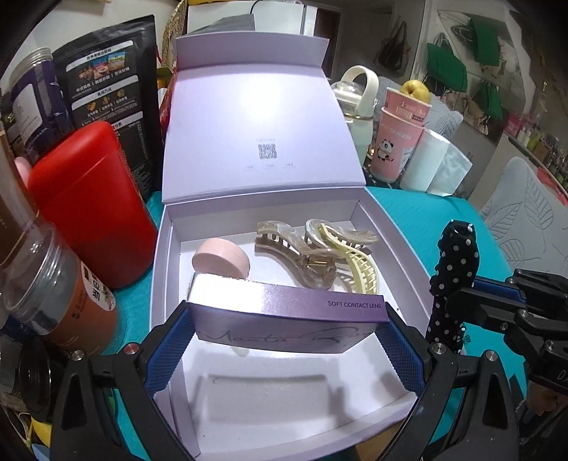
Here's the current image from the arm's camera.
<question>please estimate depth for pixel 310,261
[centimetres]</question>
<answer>19.9cm.</answer>
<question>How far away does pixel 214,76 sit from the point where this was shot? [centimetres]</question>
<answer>22.7cm.</answer>
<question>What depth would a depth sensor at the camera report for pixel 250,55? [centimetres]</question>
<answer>23.4cm.</answer>
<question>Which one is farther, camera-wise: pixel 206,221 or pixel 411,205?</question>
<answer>Pixel 411,205.</answer>
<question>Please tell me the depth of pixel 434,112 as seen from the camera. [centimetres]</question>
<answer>44.5cm.</answer>
